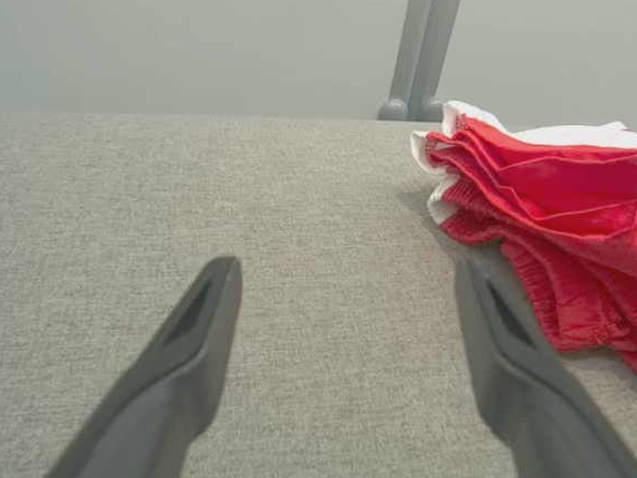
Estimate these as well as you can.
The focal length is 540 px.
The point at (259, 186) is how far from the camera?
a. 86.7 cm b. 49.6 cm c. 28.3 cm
c.
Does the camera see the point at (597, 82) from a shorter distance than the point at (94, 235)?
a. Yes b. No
b.
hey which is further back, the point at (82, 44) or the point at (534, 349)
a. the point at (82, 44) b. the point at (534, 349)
a.
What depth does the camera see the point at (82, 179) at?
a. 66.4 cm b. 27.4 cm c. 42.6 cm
b.
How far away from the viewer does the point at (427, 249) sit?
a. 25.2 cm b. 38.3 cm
a.
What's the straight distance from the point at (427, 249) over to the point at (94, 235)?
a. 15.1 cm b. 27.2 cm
a.
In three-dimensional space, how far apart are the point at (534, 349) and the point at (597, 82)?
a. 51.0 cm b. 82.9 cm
b.
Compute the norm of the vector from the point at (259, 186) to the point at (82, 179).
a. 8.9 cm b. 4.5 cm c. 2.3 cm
a.
